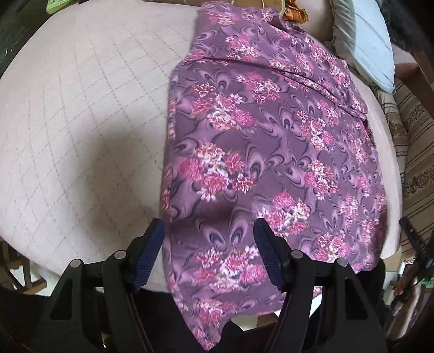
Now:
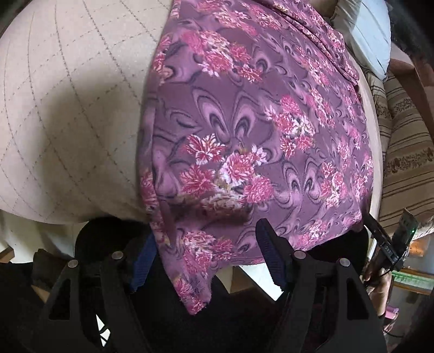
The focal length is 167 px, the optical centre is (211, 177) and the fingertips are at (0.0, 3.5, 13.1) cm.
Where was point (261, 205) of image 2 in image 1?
[255, 283]
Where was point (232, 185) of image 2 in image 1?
[230, 275]
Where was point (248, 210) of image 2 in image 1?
[245, 286]
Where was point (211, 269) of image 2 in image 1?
[222, 319]
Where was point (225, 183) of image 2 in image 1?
[225, 275]
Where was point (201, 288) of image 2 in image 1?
[212, 334]
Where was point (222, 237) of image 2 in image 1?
[227, 302]
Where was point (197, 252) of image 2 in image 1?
[210, 310]
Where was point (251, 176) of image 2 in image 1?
[246, 266]
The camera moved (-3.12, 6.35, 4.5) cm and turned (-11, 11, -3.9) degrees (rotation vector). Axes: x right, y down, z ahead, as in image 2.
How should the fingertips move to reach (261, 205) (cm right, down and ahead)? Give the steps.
Same point in image 1: (255, 283)
Lens distortion: too large to triangulate
Depth by eye ≈ 13.5 cm
Right of the camera ≈ 4.2 cm
Down from the camera ≈ 2.4 cm
Offset = (right, down, depth) - fingertips = (4.2, 2.4, 13.5) - (0.0, 3.5, 13.1) = (4.2, -1.1, 0.4) cm
Between the fingers? maybe
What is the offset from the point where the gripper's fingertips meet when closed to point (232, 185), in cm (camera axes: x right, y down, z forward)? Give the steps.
Same point in image 1: (230, 275)
Lens distortion: too large to triangulate
Depth by eye ≈ 12.0 cm
Right of the camera = (x - centre x) · depth / focal length = (232 - 211) · 12.0 / 167 = 1.5 cm
Down from the camera = (y - centre y) · depth / focal length = (185 - 177) · 12.0 / 167 = 0.6 cm
Offset = (right, down, depth) - fingertips = (1.5, 0.6, 12.0) - (0.0, 3.5, 13.1) = (1.5, -2.9, -1.1) cm
Between the fingers? no
